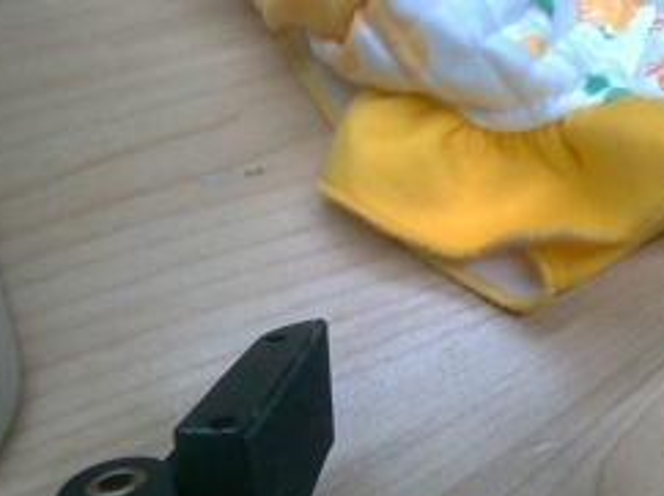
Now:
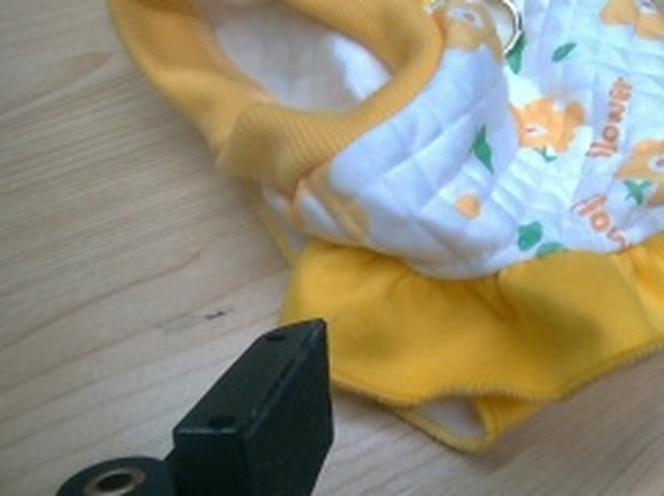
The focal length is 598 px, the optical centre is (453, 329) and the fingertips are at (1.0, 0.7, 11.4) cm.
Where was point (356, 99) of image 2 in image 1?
out of view
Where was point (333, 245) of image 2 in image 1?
[384, 92]
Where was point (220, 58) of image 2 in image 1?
out of view
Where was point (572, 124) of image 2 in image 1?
[632, 5]
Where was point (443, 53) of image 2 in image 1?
out of view
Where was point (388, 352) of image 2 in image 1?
[440, 202]
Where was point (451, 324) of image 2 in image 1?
[507, 181]
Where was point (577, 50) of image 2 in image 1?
out of view
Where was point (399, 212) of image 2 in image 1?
[463, 40]
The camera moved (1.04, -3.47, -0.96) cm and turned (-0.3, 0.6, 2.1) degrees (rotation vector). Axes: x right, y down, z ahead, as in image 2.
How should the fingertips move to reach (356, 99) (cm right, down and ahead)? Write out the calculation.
Same point in image 1: out of view, so can't triangulate
Depth ≈ 16.8 cm
Right of the camera = (x − centre x) × depth ÷ focal length = (356 − 453) × 16.8 ÷ 598 = -2.7 cm
Down from the camera = (y − centre y) × depth ÷ focal length = (99 − 329) × 16.8 ÷ 598 = -6.5 cm
From the fingertips = (right, down, depth) − fingertips = (-2.7, -6.5, 16.8) − (1.0, 0.7, 11.4) = (-3.7, -7.2, 5.4) cm
Between the fingers? no
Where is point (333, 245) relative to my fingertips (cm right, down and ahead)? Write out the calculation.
Same point in image 1: (384, 92)
Lens distortion: small
Corrected for the turn = (384, 92) rotated by (0.3, -0.6, -2.1) degrees = (369, 91)
Parallax in y = 91 − 245 = -154 px
Pixels from centre = 91 − 329 = -238 px
Depth = (focal length × move down − pixels from centre × move ahead) ÷ parallax = (598 × (-3.47) − (-238) × (-0.96)) ÷ (-154) = (-2075.06 − 228.48) ÷ (-154) = -2303.54 ÷ (-154) = 15.0 cm
Right of the camera = (x − centre x) × depth ÷ focal length = (333 − 453) × 15.0 ÷ 598 = -3.0 cm
Down from the camera = (y − centre y) × depth ÷ focal length = (245 − 329) × 15.0 ÷ 598 = -2.1 cm
From the fingertips = (right, down, depth) − fingertips = (-3.0, -2.1, 15.0) − (1.0, 0.7, 11.4) = (-4.0, -2.8, 3.6) cm
Between the fingers? no
